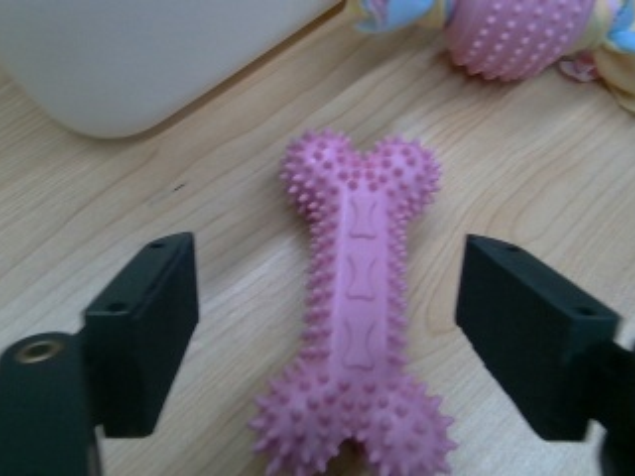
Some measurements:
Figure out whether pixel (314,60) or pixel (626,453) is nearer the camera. pixel (626,453)
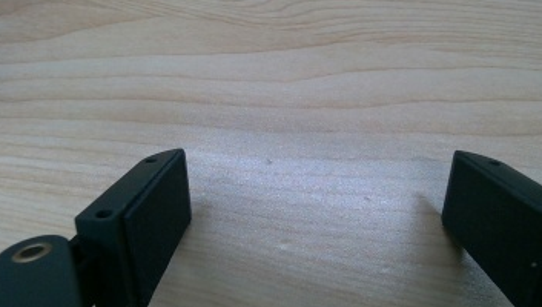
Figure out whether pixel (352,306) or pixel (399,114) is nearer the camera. pixel (352,306)
